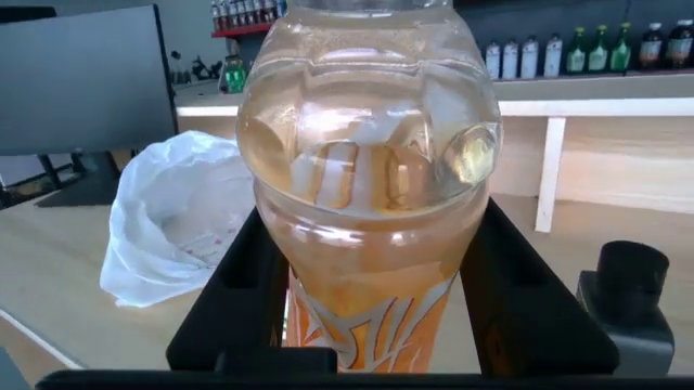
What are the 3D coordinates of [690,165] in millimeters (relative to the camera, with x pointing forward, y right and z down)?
(425, 417, -35)

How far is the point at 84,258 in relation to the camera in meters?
0.562

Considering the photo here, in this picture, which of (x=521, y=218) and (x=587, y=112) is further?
(x=521, y=218)

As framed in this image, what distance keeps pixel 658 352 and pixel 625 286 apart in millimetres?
36

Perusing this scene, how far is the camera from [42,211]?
0.812 meters

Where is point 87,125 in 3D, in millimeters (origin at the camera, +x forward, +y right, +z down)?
(848, -615, -166)

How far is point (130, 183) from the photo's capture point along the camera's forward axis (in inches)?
22.12

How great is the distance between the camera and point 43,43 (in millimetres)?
816

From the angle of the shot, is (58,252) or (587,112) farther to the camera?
(58,252)

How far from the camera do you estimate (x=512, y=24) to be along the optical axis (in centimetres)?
185.2

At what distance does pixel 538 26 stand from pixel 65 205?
2100mm

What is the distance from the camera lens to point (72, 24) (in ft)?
2.555

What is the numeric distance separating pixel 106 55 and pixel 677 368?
1024 millimetres

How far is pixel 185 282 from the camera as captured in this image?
0.414m

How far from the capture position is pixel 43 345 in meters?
0.389

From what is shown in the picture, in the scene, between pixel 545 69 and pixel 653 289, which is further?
pixel 545 69

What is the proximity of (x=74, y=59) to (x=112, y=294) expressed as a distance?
0.660 m

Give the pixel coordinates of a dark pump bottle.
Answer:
[628, 293]
